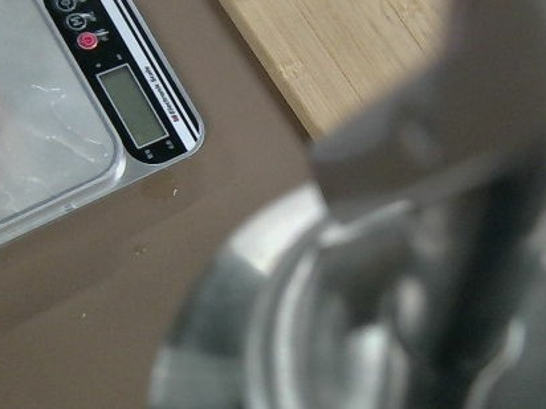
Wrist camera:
Depth of the point at (57, 195) from the viewer?
A: 62.7 centimeters B: 35.1 centimeters
-> B: 35.1 centimeters
How far off is the point at (192, 229) from the point at (44, 175)?
A: 4.5 centimeters B: 2.1 centimeters C: 19.9 centimeters D: 9.4 centimeters
-> D: 9.4 centimeters
From the point at (327, 209), how far is the point at (52, 8)?
A: 27.2 centimeters B: 14.6 centimeters C: 7.8 centimeters
-> A: 27.2 centimeters
How far would I have to move to get from the point at (115, 82) to the point at (449, 372) in a straight line?
A: 29.0 centimeters B: 16.2 centimeters C: 51.9 centimeters
-> A: 29.0 centimeters
Estimate how far from the lens the point at (52, 8) is.
A: 13.6 centimeters B: 39.6 centimeters C: 67.7 centimeters D: 23.2 centimeters
-> B: 39.6 centimeters
Say the depth of the point at (449, 372).
A: 10.3 centimeters B: 17.7 centimeters
-> B: 17.7 centimeters
How far into the scene is the point at (115, 82), counting from the camera?
A: 94.1 centimeters B: 60.7 centimeters C: 25.3 centimeters D: 39.1 centimeters
-> D: 39.1 centimeters
